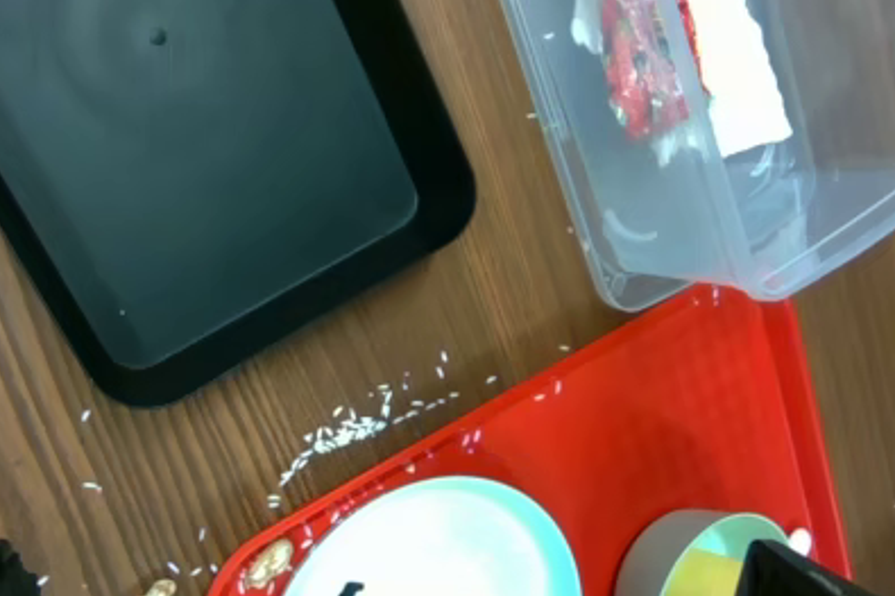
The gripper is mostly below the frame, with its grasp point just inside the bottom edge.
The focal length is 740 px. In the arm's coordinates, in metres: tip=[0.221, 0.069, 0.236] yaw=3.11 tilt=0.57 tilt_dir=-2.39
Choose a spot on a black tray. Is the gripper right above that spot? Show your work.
Black tray: at (171, 302)
Where the gripper would land: (144, 357)
Gap right in the picture ≈ 0.011 m
Gap up in the picture ≈ 0.024 m
Picture right, in the arm's axes = (cos(yaw), sin(yaw)) = (cos(3.11), sin(3.11)) = (-1.000, 0.032)
Picture up, in the arm's axes = (-sin(yaw), cos(yaw)) = (-0.032, -1.000)
Move = gap right × picture right + gap up × picture up = 0.011 × (-1.000, 0.032) + 0.024 × (-0.032, -1.000) = (-0.012, -0.024) m
Goal = tip + move = (0.221, 0.069) + (-0.012, -0.024) = (0.209, 0.045) m
Distance to move = √((-0.012)² + (-0.024)²) = 0.027 m
Lined up (within 0.02 m)? 0.027 ≥ 0.02, so no
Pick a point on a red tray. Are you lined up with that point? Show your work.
Red tray: at (665, 422)
Where the gripper would land: (144, 357)
Gap right in the picture ≈ 0.306 m
Gap up in the picture ≈ -0.051 m
Picture right, in the arm's axes = (cos(yaw), sin(yaw)) = (cos(3.11), sin(3.11)) = (-1.000, 0.032)
Picture up, in the arm's axes = (-sin(yaw), cos(yaw)) = (-0.032, -1.000)
Move = gap right × picture right + gap up × picture up = 0.306 × (-1.000, 0.032) + (-0.051) × (-0.032, -1.000) = (-0.304, 0.061) m
Goal = tip + move = (0.221, 0.069) + (-0.304, 0.061) = (-0.083, 0.130) m
Distance to move = √((-0.304)² + 0.061²) = 0.310 m
Lined up (within 0.02 m)? 0.310 ≥ 0.02, so no
